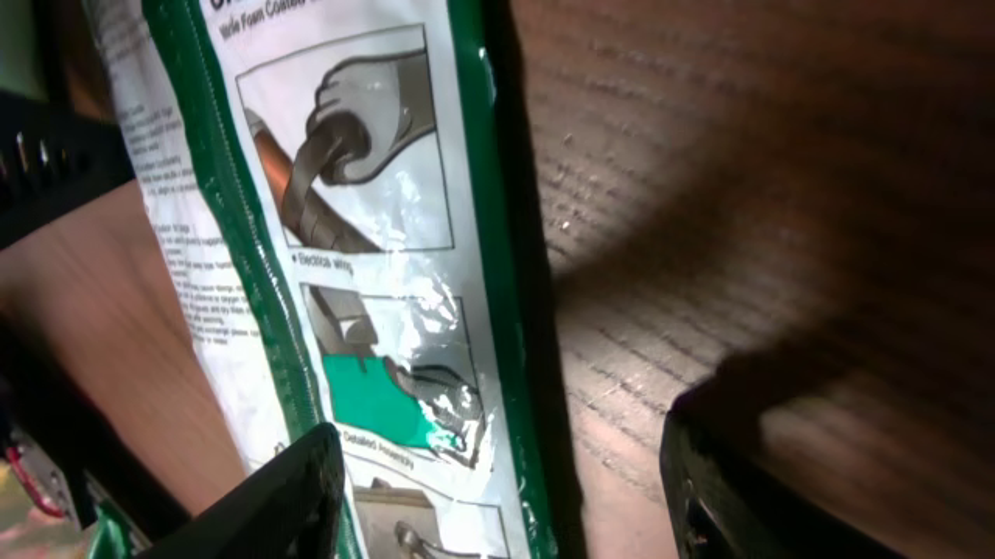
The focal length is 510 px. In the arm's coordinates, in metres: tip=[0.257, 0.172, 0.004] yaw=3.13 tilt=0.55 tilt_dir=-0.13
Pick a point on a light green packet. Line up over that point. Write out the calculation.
Light green packet: at (305, 106)
Where the gripper would land: (511, 440)
Error right in the picture ≈ -0.045 m
Error up in the picture ≈ 0.062 m
Picture right, in the arm's axes = (cos(yaw), sin(yaw)) = (cos(3.13), sin(3.13)) = (-1.000, 0.012)
Picture up, in the arm's axes = (-sin(yaw), cos(yaw)) = (-0.012, -1.000)
Move = error right × picture right + error up × picture up = -0.045 × (-1.000, 0.012) + 0.062 × (-0.012, -1.000) = (0.044, -0.063) m
Goal = tip + move = (0.257, 0.172) + (0.044, -0.063) = (0.301, 0.109) m
Distance to move = √(0.044² + (-0.063)²) = 0.077 m
Already lined up (within 0.02 m)? 0.077 ≥ 0.02, so no
